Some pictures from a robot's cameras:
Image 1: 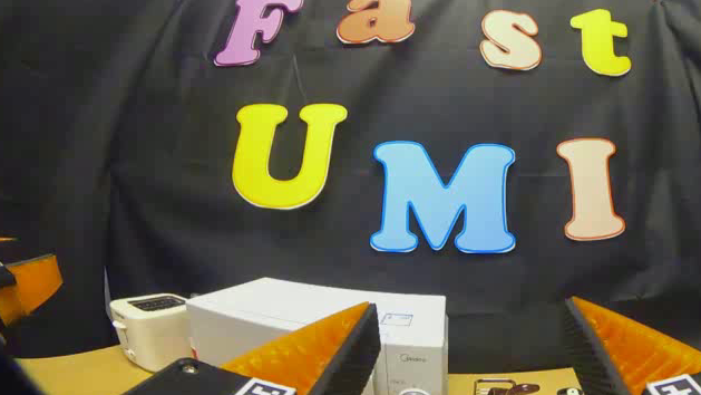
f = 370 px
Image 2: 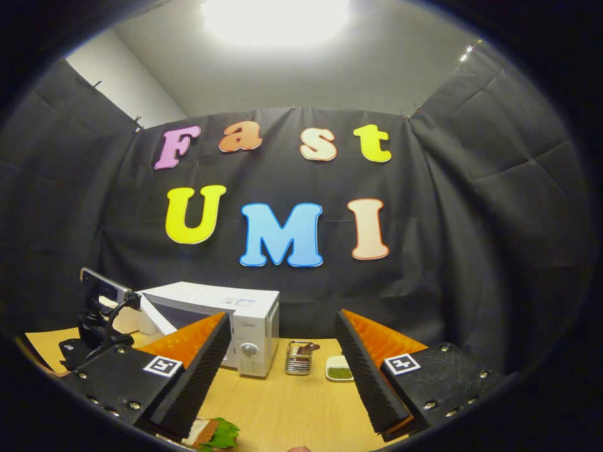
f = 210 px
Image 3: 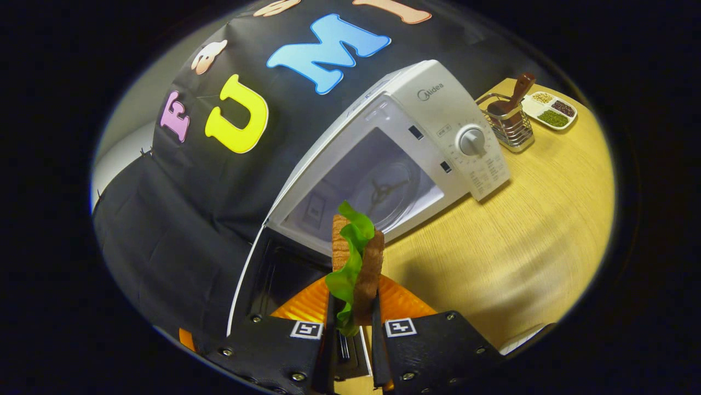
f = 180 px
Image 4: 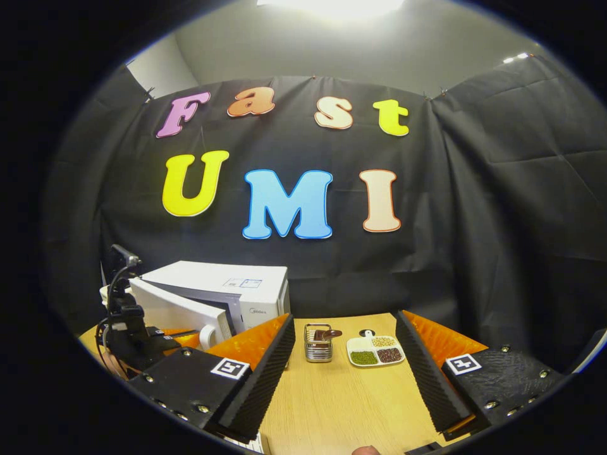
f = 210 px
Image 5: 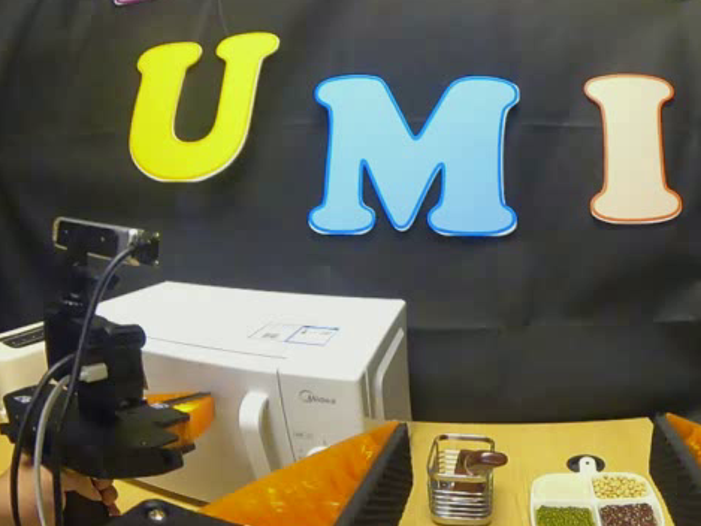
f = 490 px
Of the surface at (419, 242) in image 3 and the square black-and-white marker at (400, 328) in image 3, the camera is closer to the square black-and-white marker at (400, 328) in image 3.
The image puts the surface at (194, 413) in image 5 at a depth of 418 millimeters.
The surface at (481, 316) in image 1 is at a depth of 764 millimeters.
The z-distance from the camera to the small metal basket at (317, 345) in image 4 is 426 millimeters.
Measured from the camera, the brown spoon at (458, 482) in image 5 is 464 millimeters away.
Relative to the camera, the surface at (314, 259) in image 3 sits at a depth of 300 millimeters.
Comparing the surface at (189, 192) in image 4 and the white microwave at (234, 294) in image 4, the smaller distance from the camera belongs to the white microwave at (234, 294) in image 4.
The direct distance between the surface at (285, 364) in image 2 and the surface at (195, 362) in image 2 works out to 516 millimeters.
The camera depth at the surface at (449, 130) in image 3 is 158 millimeters.
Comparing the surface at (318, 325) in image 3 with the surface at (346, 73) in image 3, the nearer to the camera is the surface at (318, 325) in image 3.
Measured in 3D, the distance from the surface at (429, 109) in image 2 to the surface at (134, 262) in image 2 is 1904 millimeters.
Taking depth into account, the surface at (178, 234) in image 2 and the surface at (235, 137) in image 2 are 650 millimeters apart.
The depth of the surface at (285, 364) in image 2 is 444 millimeters.
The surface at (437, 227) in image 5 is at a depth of 771 millimeters.
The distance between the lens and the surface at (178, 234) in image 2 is 840 millimeters.
